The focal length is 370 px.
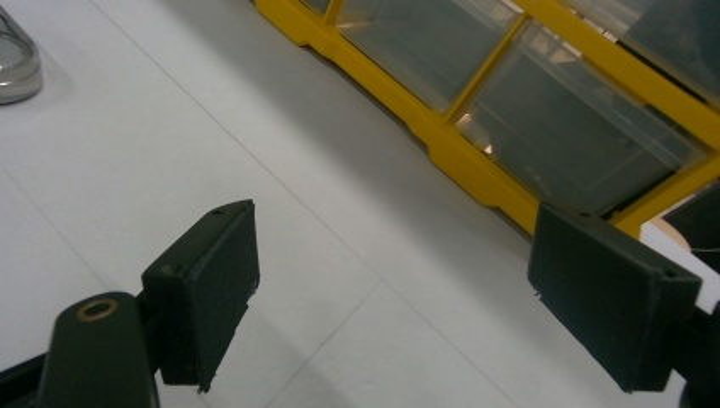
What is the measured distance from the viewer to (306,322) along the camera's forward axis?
0.154 meters

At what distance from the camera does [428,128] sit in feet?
0.848

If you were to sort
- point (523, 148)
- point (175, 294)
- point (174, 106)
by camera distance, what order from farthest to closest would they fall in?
point (523, 148) > point (174, 106) > point (175, 294)

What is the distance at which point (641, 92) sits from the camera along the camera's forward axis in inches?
7.43

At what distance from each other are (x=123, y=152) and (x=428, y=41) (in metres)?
0.193

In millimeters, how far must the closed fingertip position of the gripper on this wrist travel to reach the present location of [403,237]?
99

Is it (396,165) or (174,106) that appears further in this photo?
(396,165)

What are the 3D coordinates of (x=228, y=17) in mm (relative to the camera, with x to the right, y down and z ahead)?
(-98, -141, 277)

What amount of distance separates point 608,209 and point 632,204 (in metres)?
0.013

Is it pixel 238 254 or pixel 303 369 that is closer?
pixel 238 254

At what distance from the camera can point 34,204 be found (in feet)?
0.453

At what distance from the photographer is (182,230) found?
15.6cm

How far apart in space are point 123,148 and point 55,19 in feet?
0.331

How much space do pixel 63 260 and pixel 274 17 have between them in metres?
0.237

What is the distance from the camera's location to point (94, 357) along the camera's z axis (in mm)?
52

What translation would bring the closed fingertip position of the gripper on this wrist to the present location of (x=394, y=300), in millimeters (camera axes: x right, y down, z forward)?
(9, 38, 68)

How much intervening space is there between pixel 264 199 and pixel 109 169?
0.068 meters

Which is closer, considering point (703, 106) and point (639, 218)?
point (703, 106)

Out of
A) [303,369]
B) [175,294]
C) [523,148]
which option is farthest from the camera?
[523,148]

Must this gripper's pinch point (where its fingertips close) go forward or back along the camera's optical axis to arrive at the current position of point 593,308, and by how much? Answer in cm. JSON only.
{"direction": "back", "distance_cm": 3.4}

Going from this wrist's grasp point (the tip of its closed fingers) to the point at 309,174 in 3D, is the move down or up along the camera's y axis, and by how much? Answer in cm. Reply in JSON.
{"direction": "up", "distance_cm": 2.5}

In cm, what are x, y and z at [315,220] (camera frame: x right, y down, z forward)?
(-2.2, 0.8, 18.9)

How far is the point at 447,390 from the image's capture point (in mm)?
162

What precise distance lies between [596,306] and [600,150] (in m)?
0.171

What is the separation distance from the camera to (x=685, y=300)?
64 millimetres

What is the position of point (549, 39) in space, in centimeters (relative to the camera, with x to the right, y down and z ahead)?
(10.6, -9.1, 20.2)

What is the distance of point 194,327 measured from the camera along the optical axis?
0.218ft
